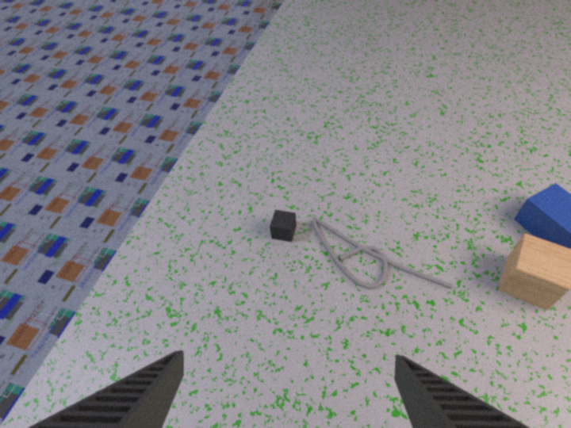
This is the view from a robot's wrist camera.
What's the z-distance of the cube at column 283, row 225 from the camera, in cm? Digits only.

43.7

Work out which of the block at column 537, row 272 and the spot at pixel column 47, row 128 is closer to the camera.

block at column 537, row 272

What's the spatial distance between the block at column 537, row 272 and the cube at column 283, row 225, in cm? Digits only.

24.7

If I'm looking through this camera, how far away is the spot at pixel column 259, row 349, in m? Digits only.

0.378

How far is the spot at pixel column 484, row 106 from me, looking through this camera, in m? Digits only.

0.579

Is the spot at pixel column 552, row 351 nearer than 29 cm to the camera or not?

Nope.

